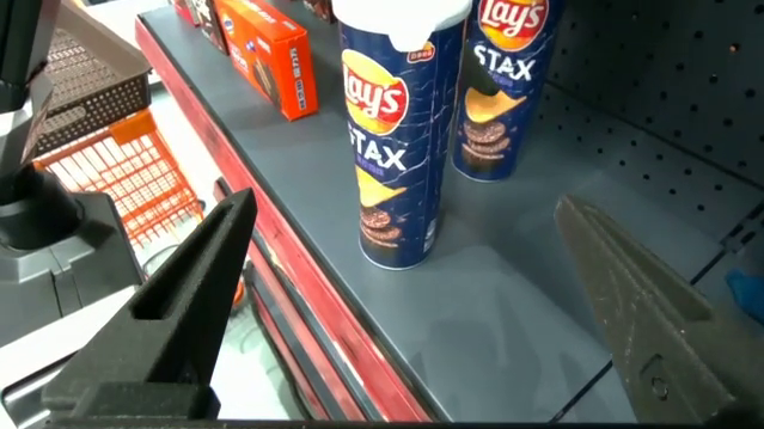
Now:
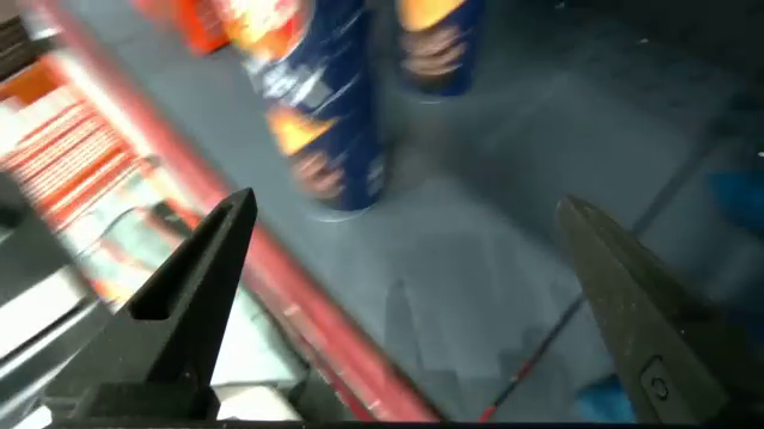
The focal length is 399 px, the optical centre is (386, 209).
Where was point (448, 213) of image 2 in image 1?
[486, 278]
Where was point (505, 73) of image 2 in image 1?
[544, 165]
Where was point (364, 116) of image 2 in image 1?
[428, 186]
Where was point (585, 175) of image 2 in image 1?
hidden
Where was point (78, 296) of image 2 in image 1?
hidden
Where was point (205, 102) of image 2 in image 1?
[283, 159]
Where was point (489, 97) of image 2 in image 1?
[529, 183]
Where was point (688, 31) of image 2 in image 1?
[707, 149]
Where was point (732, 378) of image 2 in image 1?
on the gripper
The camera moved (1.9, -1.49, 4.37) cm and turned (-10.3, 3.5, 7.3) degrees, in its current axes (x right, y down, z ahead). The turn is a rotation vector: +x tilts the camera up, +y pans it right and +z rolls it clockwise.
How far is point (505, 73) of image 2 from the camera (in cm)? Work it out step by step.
Same point in image 1: (544, 165)
Lens distortion: small
Corrected for the turn = (544, 165) rotated by (10.3, -3.5, -7.3) degrees = (511, 73)
Shift in x = 511 - 505 = 6 px, too small to triangulate
Depth ~ 36.2 cm
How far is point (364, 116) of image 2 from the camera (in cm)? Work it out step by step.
Same point in image 1: (428, 186)
Lens distortion: small
Corrected for the turn = (428, 186) rotated by (10.3, -3.5, -7.3) degrees = (396, 109)
Shift in x = 396 - 364 = 32 px
Pixels from centre = 396 - 386 = 10 px
Depth = (focal length * move right - pixels from centre * move ahead) / shift = (399 * 1.9 - 10 * 4.37) / 32 = (758.1 - 43.7) / 32 = 714.4 / 32 = 22.3 cm
